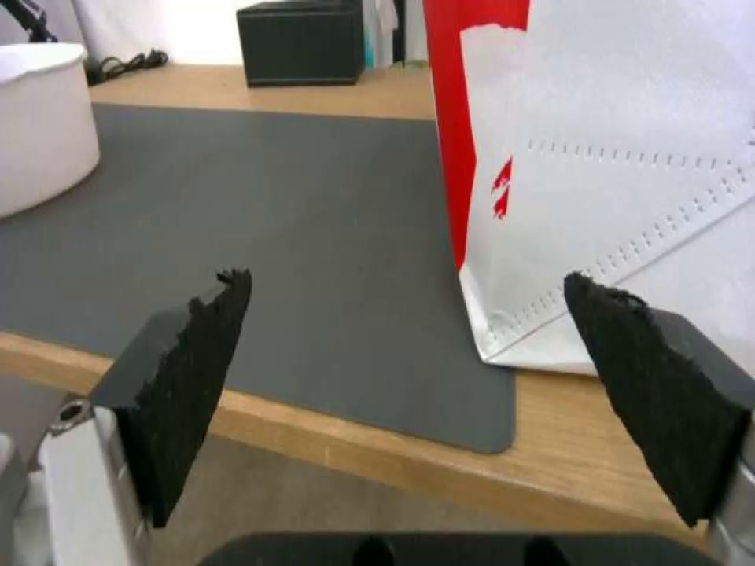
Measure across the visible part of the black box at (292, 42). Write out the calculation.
Actual span ≈ 21.5 cm
Edges: (240, 43), (363, 41)
Span in pixels = √((363 - 240)² + (43 - 41)²) = 123 px
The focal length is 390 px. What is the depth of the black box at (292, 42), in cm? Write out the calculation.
Depth = focal length × actual span / span in pixels = 390 × 21.5 / 123 = 68.2 cm
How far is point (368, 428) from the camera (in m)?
0.209
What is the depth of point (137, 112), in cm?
62.0
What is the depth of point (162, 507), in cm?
7.8
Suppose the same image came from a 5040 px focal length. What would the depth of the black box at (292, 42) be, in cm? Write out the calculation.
Depth = focal length × actual span / span in pixels = 5040 × 21.5 / 123 = 881.0 cm
